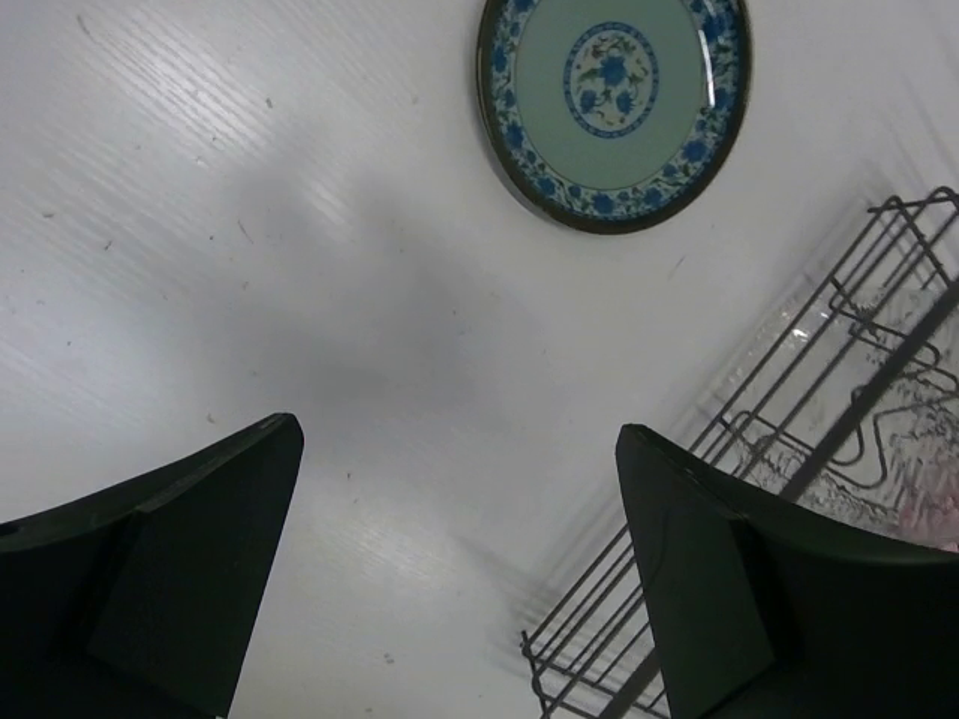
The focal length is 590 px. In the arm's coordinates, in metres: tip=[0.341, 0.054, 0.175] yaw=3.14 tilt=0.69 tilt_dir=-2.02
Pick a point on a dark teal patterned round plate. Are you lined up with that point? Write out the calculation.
Dark teal patterned round plate: pixel (615, 98)
Spot straight below the gripper: (362, 317)
Gap right in the image ≈ 0.131 m
Gap up in the image ≈ 0.108 m
Image right, in the arm's axes = (cos(yaw), sin(yaw)) = (cos(3.14), sin(3.14)) = (-1.000, 0.002)
Image up, in the arm's axes = (-sin(yaw), cos(yaw)) = (-0.002, -1.000)
Move = gap right × image right + gap up × image up = 0.131 × (-1.000, 0.002) + 0.108 × (-0.002, -1.000) = (-0.131, -0.108) m
Goal = tip + move = (0.341, 0.054) + (-0.131, -0.108) = (0.210, -0.054) m
Distance to move = √((-0.131)² + (-0.108)²) = 0.170 m
Lined up (within 0.02 m)? 0.170 ≥ 0.02, so no
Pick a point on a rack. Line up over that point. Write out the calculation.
Rack: pixel (833, 453)
Spot straight below the gripper: (362, 317)
Gap right in the image ≈ 0.194 m
Gap up in the image ≈ -0.054 m
Image right, in the arm's axes = (cos(yaw), sin(yaw)) = (cos(3.14), sin(3.14)) = (-1.000, 0.002)
Image up, in the arm's axes = (-sin(yaw), cos(yaw)) = (-0.002, -1.000)
Move = gap right × image right + gap up × image up = 0.194 × (-1.000, 0.002) + (-0.054) × (-0.002, -1.000) = (-0.194, 0.054) m
Goal = tip + move = (0.341, 0.054) + (-0.194, 0.054) = (0.147, 0.108) m
Distance to move = √((-0.194)² + 0.054²) = 0.201 m
Already lined up (within 0.02 m)? 0.201 ≥ 0.02, so no
